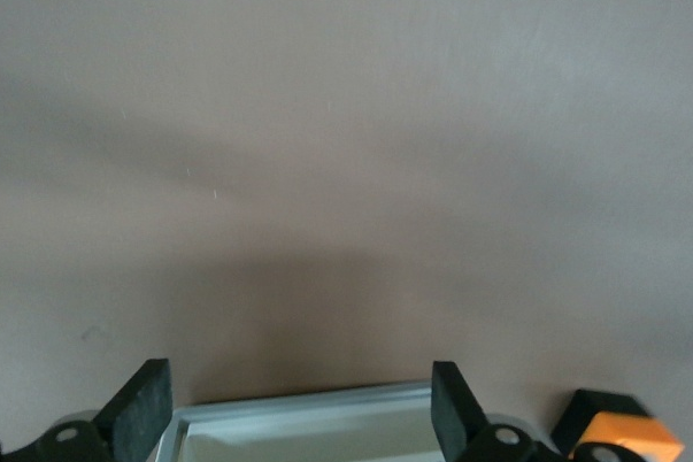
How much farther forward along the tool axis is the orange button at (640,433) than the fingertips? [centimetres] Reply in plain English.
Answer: The along-axis distance from the fingertips to the orange button at (640,433) works out to 24 cm.
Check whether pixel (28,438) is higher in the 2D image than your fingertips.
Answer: No.
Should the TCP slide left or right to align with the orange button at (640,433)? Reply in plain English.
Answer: For alignment with the orange button at (640,433), the direction of travel is right.
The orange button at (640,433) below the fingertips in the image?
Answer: Yes.
